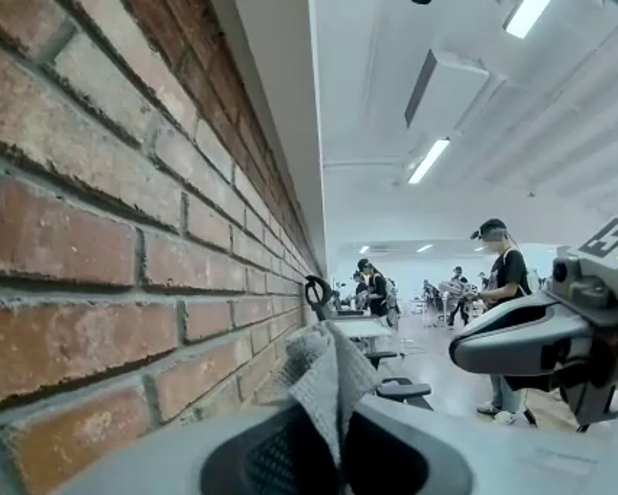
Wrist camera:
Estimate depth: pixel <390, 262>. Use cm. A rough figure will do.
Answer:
About 449 cm.
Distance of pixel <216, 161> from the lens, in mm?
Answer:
About 313 mm.
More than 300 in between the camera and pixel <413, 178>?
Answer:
Nope.
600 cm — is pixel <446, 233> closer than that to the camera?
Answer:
Yep.
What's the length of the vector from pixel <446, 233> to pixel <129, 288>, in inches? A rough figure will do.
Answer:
About 185 in.
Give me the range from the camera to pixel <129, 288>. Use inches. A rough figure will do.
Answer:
About 6 in.
